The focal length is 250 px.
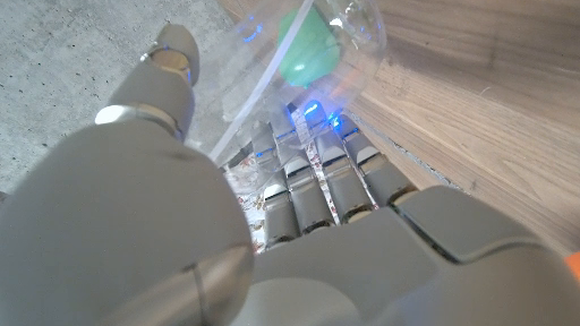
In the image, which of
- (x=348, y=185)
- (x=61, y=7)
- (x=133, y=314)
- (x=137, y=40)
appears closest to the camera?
(x=133, y=314)

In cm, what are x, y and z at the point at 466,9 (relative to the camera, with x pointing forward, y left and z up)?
(13.1, -9.6, 7.6)

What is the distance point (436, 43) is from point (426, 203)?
0.457 ft

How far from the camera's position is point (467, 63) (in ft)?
0.504

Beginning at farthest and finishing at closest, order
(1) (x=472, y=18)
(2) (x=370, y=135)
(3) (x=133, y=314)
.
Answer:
(2) (x=370, y=135)
(1) (x=472, y=18)
(3) (x=133, y=314)

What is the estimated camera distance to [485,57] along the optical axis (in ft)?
0.458

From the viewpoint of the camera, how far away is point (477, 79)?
0.510 ft

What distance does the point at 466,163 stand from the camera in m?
0.231

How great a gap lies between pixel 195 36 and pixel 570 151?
82.7cm

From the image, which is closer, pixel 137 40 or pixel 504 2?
pixel 504 2

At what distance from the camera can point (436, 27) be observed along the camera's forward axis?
15.6 centimetres

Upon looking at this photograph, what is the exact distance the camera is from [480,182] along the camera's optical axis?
0.232 metres

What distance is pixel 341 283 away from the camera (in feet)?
0.194

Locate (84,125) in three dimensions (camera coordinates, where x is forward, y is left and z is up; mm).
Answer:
(749, 557, 95)

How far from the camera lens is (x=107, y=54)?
69.4 centimetres

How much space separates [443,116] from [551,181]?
0.085 m

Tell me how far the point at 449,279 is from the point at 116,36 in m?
0.846

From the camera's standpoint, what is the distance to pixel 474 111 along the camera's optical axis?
0.580 ft

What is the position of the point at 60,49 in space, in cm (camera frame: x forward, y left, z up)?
(65.2, 53.4, 24.5)

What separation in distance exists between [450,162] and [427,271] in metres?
0.245

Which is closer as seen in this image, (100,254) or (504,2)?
(100,254)

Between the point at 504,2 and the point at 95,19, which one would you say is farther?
the point at 95,19
